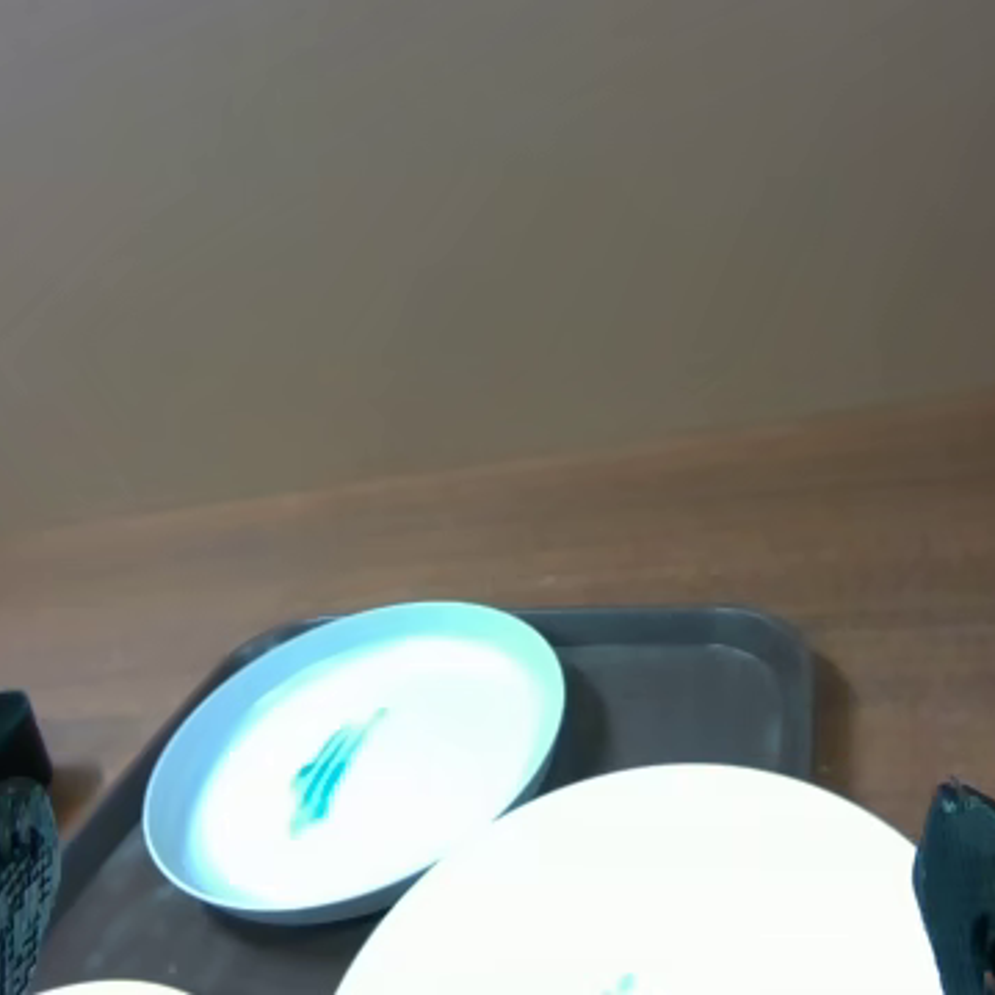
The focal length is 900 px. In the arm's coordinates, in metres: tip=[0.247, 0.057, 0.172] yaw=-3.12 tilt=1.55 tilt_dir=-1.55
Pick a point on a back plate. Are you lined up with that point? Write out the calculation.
Back plate: pixel (357, 753)
Going straight down, the gripper lands: below the picture
Gap right in the picture ≈ -0.109 m
Gap up in the picture ≈ 0.238 m
Picture right, in the arm's axes = (cos(yaw), sin(yaw)) = (cos(-3.12), sin(-3.12)) = (-1.000, -0.022)
Picture up, in the arm's axes = (-sin(yaw), cos(yaw)) = (0.022, -1.000)
Move = gap right * picture right + gap up * picture up = -0.109 * (-1.000, -0.022) + 0.238 * (0.022, -1.000) = (0.114, -0.236) m
New position = tip + move = (0.247, 0.057) + (0.114, -0.236) = (0.361, -0.179) m
Distance to move = sqrt(0.114^2 + (-0.236)^2) = 0.262 m
Lined up (within 0.02 m)? 0.262 >= 0.02, so no
